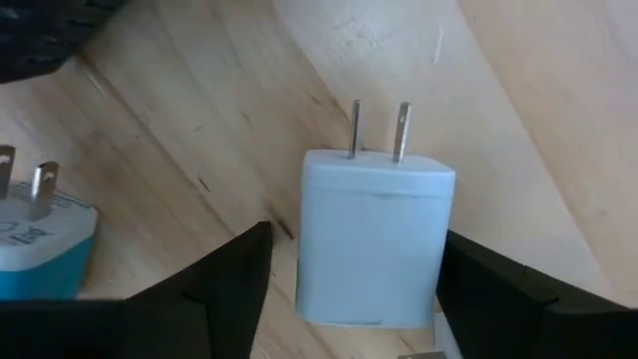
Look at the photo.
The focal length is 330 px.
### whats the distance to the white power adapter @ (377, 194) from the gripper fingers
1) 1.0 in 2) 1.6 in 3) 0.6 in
2) 1.6 in

